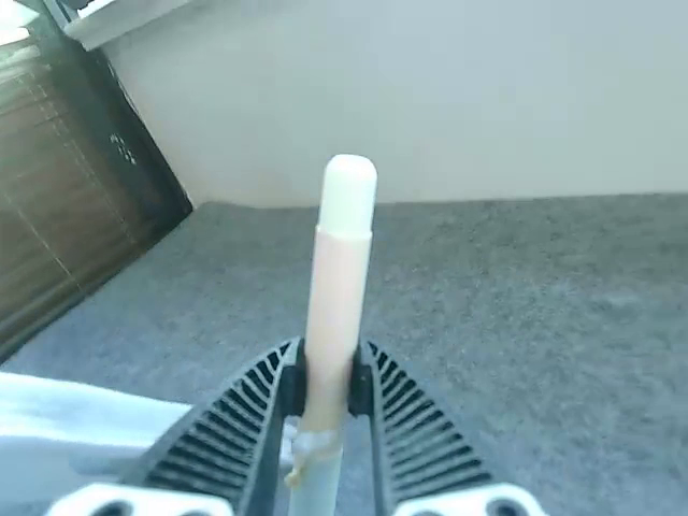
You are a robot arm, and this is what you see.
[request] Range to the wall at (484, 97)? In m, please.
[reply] 0.401 m
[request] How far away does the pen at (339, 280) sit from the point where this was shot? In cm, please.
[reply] 11.4 cm
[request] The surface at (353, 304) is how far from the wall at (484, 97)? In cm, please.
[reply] 33.5 cm
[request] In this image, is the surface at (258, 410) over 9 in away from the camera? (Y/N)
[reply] N
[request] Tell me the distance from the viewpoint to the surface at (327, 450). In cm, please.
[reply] 12.8 cm
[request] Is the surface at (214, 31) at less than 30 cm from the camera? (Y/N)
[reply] N
